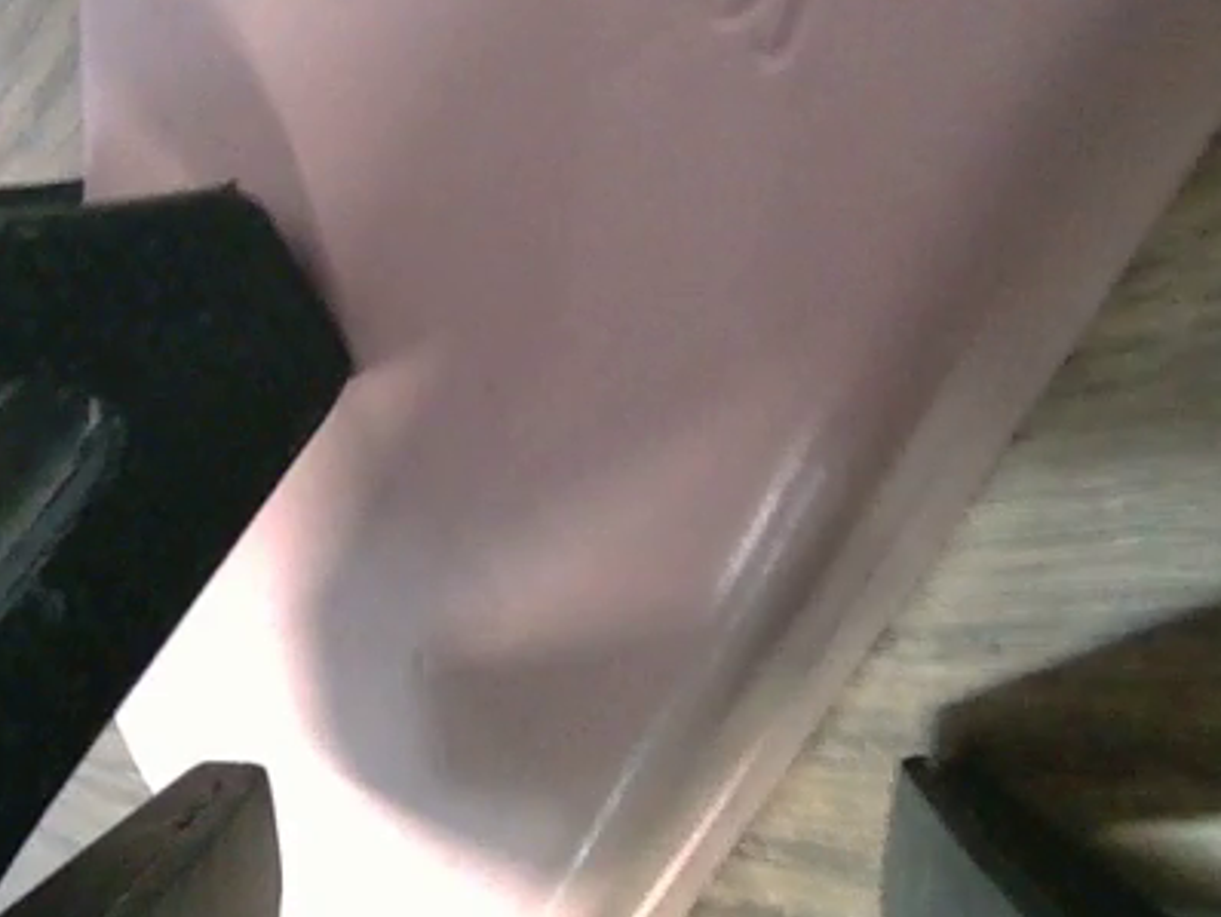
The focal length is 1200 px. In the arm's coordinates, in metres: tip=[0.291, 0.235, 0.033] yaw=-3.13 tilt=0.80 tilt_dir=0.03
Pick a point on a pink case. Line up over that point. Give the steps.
Pink case: pixel (716, 56)
Where the gripper would land: (584, 833)
Error right in the picture ≈ 0.016 m
Error up in the picture ≈ 0.064 m
Picture right, in the arm's axes = (cos(yaw), sin(yaw)) = (cos(-3.13), sin(-3.13)) = (-1.000, -0.012)
Picture up, in the arm's axes = (-sin(yaw), cos(yaw)) = (0.012, -1.000)
Move = error right × picture right + error up × picture up = 0.016 × (-1.000, -0.012) + 0.064 × (0.012, -1.000) = (-0.015, -0.064) m
Target = tip + move = (0.291, 0.235) + (-0.015, -0.064) = (0.276, 0.171) m
Length of the move = √((-0.015)² + (-0.064)²) = 0.066 m
Lined up already (within 0.02 m)? 0.066 ≥ 0.02, so no
